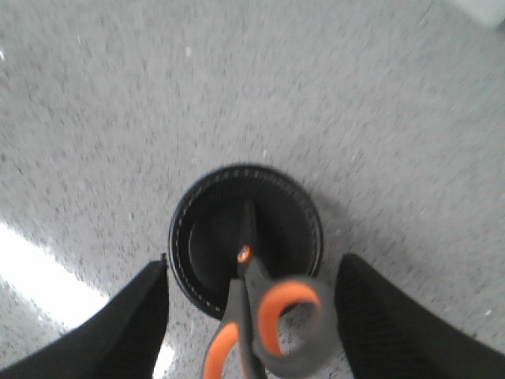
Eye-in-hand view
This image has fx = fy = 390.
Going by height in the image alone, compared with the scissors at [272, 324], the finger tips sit higher.
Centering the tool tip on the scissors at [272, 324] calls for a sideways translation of 0.6 centimeters right.
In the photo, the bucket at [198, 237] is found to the left of the gripper.
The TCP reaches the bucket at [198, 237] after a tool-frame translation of 3.4 centimeters left, 4.3 centimeters down and 10.9 centimeters forward.
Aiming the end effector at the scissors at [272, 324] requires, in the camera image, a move down.
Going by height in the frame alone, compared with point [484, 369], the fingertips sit higher.
